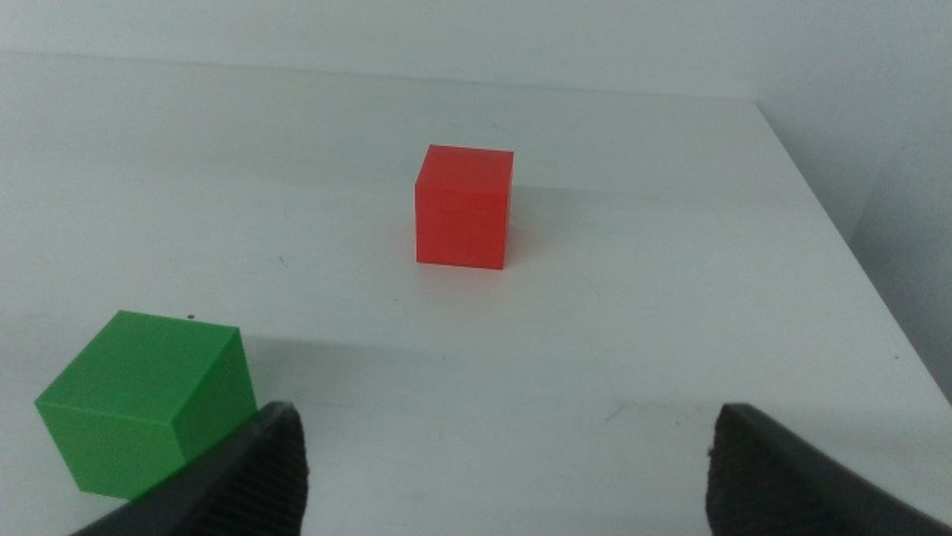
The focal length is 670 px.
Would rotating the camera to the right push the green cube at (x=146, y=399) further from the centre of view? Yes.
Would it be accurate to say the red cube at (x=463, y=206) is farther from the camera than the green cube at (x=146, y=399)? Yes.
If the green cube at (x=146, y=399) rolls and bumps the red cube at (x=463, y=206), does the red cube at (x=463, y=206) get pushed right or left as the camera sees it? Right.
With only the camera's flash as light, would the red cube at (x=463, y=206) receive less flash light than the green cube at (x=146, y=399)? Yes.
